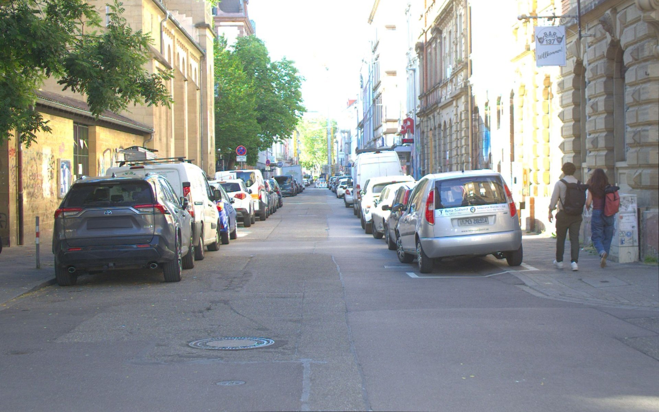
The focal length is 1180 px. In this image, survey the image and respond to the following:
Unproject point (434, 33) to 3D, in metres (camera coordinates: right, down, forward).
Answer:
(5.33, -8.37, 58.79)

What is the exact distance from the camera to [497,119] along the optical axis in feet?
127

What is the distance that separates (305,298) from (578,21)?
12.4 metres

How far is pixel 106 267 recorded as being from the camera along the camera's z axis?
17.3 metres

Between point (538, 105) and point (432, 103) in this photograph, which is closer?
point (538, 105)

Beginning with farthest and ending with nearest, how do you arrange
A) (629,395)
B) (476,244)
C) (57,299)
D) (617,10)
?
(617,10)
(476,244)
(57,299)
(629,395)

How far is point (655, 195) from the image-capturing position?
19.0 meters

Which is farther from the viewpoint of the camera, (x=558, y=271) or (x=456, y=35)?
(x=456, y=35)

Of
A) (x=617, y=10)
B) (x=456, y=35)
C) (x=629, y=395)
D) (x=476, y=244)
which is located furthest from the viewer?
(x=456, y=35)

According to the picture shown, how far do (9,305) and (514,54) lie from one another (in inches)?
891

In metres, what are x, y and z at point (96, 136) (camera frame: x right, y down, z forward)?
(-7.09, -2.00, 36.22)

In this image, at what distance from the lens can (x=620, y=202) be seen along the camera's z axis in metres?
18.1

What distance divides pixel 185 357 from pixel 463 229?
933 cm

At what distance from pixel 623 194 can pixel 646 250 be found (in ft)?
4.53

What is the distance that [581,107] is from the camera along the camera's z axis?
25379 mm

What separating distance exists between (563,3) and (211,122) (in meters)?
44.2

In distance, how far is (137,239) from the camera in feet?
56.0

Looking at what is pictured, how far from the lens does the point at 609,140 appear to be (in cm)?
2217

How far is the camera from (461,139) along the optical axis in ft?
161

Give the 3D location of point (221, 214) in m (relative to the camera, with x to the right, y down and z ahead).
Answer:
(-2.19, 0.26, 24.50)

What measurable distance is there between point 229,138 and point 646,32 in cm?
5814

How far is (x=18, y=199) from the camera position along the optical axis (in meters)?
26.2

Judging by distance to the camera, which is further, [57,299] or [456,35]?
[456,35]
